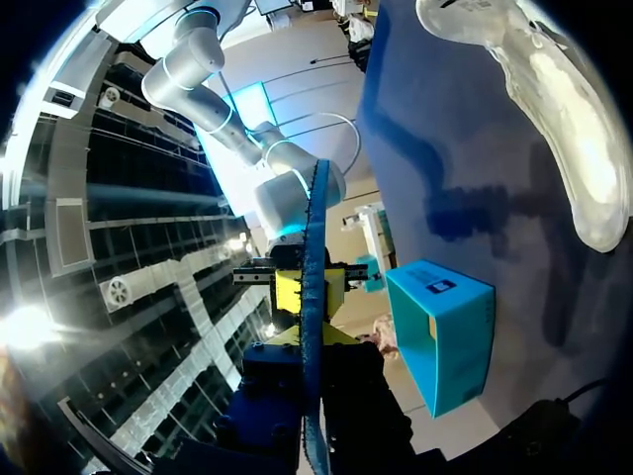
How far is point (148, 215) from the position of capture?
333.0 centimetres

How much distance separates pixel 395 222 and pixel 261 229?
1.735m

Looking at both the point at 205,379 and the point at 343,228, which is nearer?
the point at 343,228

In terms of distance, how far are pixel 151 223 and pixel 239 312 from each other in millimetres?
3188

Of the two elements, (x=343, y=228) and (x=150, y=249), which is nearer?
(x=343, y=228)

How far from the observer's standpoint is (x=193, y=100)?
1.075 ft

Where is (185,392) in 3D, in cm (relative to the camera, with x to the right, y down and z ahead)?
(-253.5, 294.4, 272.1)

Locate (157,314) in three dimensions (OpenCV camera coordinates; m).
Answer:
(-2.943, 1.346, 2.949)

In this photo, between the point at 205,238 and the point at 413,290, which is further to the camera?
the point at 205,238

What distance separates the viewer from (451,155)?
1.028 ft

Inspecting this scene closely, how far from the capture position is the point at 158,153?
3613 millimetres

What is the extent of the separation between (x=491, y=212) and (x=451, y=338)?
8.81 inches

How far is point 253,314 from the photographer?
18.442 ft

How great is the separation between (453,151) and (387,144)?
0.361 m

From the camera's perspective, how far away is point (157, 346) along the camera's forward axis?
8.752ft

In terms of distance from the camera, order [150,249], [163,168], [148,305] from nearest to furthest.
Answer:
[148,305], [150,249], [163,168]

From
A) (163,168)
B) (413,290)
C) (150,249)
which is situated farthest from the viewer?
(163,168)

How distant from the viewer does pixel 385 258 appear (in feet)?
6.128

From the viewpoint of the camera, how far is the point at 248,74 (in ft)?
5.822

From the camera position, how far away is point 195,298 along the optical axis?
395.7 cm

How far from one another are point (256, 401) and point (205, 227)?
5592mm

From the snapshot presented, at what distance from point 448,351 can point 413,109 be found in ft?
1.662

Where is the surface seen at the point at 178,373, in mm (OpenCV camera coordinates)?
(-2610, 2515, 2791)
